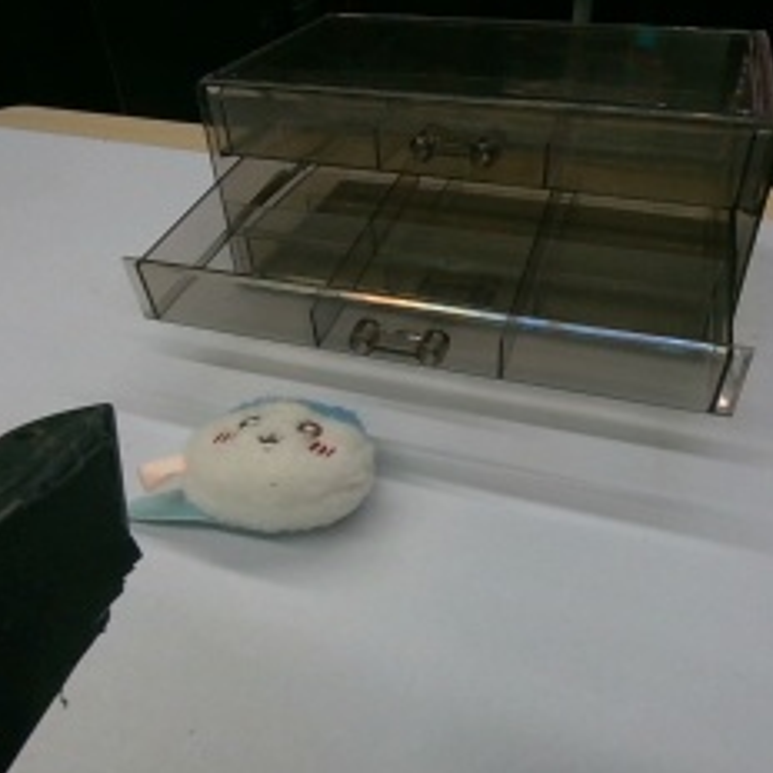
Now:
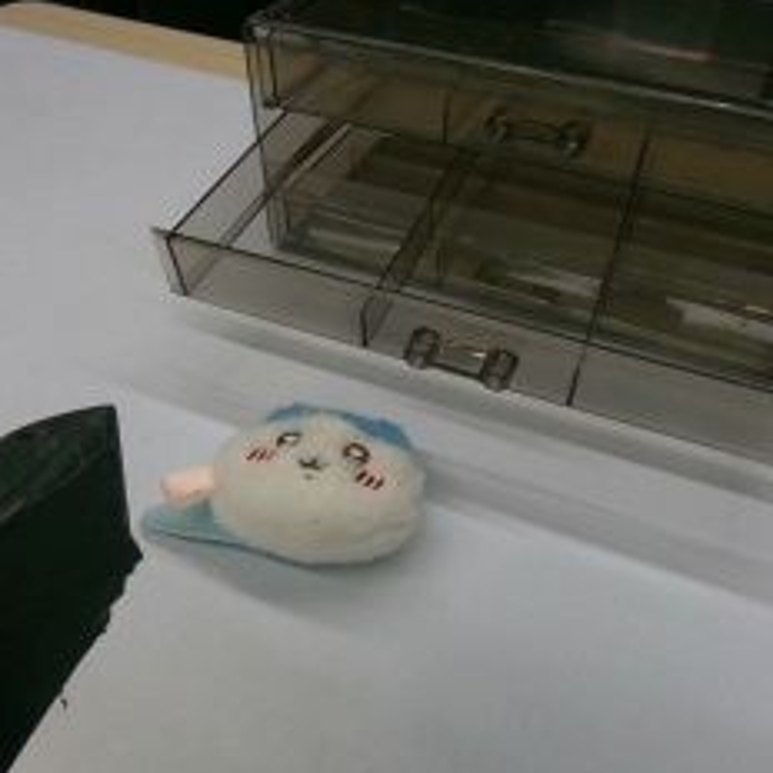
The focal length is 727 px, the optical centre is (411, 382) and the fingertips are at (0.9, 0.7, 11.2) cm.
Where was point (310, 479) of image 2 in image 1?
[269, 451]
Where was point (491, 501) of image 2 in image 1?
[440, 473]
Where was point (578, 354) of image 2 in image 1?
[501, 328]
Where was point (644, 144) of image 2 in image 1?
[548, 150]
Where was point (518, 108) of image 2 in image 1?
[437, 131]
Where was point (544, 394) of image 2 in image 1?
[477, 370]
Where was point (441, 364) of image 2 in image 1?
[381, 348]
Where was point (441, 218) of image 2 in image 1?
[385, 237]
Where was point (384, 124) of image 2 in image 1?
[325, 160]
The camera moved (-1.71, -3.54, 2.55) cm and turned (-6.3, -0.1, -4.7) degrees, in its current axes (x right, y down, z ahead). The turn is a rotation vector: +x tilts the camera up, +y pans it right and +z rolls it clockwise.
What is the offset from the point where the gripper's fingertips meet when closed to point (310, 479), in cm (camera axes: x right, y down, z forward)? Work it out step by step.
Same point in image 1: (269, 451)
Lens distortion: small
Corrected for the turn = (269, 451) rotated by (6.3, 0.1, 4.7) degrees = (269, 359)
Disparity in y = 359 - 479 = -120 px
Pixels from centre = 359 - 382 = -23 px
Depth = (focal length × move down - pixels from centre × move ahead) / disparity = (727 × (-3.54) - (-23) × 2.55) / (-120) = (-2573.58 - (-58.65)) / (-120) = -2514.93 / (-120) = 21.0 cm
Right of the camera = (x - centre x) × depth / focal length = (310 - 411) × 21.0 / 727 = -2.9 cm
Down from the camera = (y - centre y) × depth / focal length = (479 - 382) × 21.0 / 727 = 2.8 cm
From the fingertips = (right, down, depth) - fingertips = (-2.9, 2.8, 21.0) - (0.9, 0.7, 11.2) = (-3.8, 2.1, 9.8) cm
Between the fingers? no
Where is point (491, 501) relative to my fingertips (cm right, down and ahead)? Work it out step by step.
Same point in image 1: (440, 473)
Lens distortion: small
Corrected for the turn = (440, 473) rotated by (6.3, 0.1, 4.7) degrees = (437, 395)
Disparity in y = 395 - 501 = -106 px
Pixels from centre = 395 - 382 = 13 px
Depth = (focal length × move down - pixels from centre × move ahead) / disparity = (727 × (-3.54) - 13 × 2.55) / (-106) = (-2573.58 - 33.15) / (-106) = -2606.73 / (-106) = 24.6 cm
Right of the camera = (x - centre x) × depth / focal length = (491 - 411) × 24.6 / 727 = 2.7 cm
Down from the camera = (y - centre y) × depth / focal length = (501 - 382) × 24.6 / 727 = 4.0 cm
From the fingertips = (right, down, depth) - fingertips = (2.7, 4.0, 24.6) - (0.9, 0.7, 11.2) = (1.8, 3.3, 13.4) cm
Between the fingers? no
